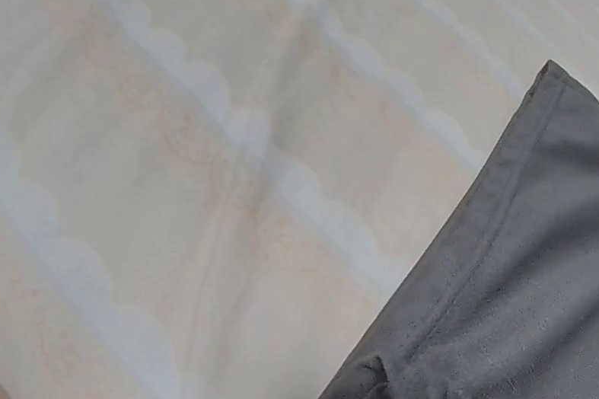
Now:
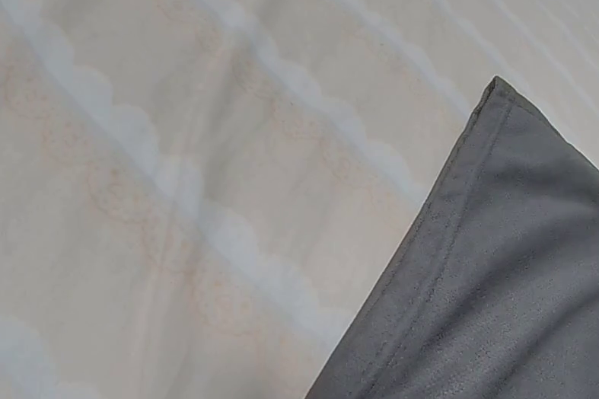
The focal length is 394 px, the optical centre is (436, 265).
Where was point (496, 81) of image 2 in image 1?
[549, 64]
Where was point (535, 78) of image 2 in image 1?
[587, 68]
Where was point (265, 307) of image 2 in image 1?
[325, 247]
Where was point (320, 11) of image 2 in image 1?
out of view
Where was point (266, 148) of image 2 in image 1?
[331, 106]
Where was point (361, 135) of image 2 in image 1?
[421, 103]
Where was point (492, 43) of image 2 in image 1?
[543, 32]
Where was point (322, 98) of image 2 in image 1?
[383, 68]
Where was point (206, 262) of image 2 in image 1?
[271, 201]
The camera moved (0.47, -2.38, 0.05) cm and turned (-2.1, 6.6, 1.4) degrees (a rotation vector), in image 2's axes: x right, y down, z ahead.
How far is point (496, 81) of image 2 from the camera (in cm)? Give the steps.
Match in image 1: (549, 64)
Lens distortion: too large to triangulate
Estimated depth ≈ 23.9 cm
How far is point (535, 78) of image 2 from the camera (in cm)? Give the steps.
Match in image 1: (587, 68)
Lens distortion: too large to triangulate
Estimated depth ≈ 28.6 cm
